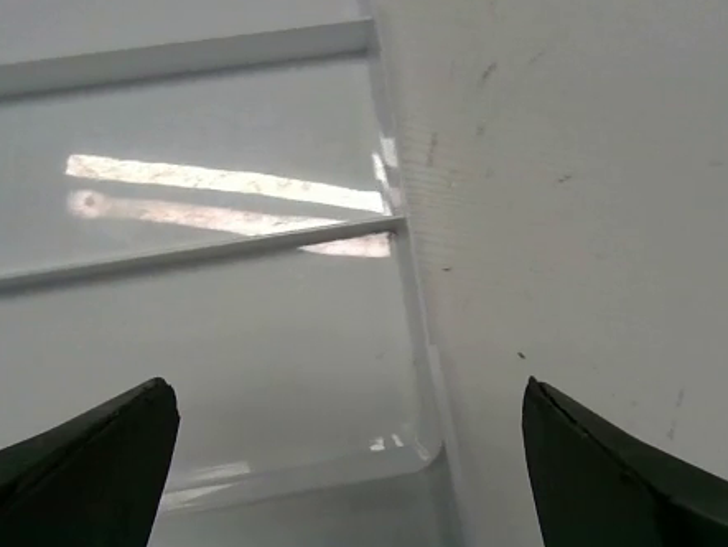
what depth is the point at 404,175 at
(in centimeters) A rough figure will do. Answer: 30 centimeters
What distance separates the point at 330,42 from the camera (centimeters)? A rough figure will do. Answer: 29 centimeters
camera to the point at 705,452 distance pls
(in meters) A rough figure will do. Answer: 0.31 meters
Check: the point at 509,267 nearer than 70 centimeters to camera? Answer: Yes
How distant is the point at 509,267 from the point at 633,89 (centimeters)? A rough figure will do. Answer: 10 centimeters
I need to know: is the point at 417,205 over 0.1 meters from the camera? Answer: Yes
